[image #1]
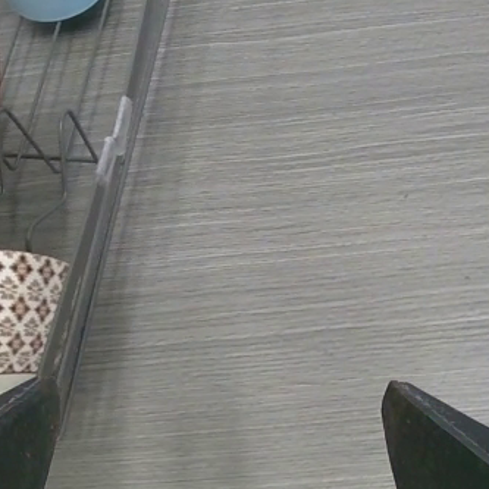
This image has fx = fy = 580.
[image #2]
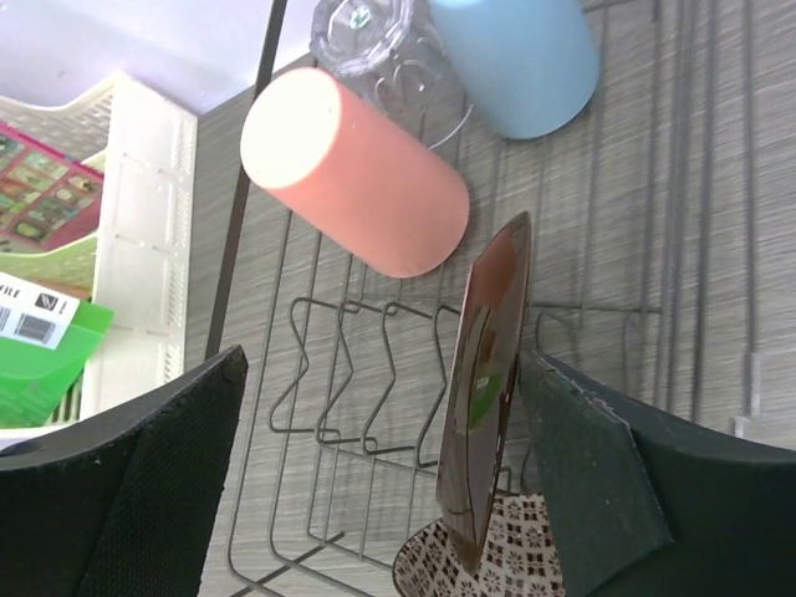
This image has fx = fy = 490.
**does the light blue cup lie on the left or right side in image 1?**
left

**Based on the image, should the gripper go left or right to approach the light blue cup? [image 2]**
right

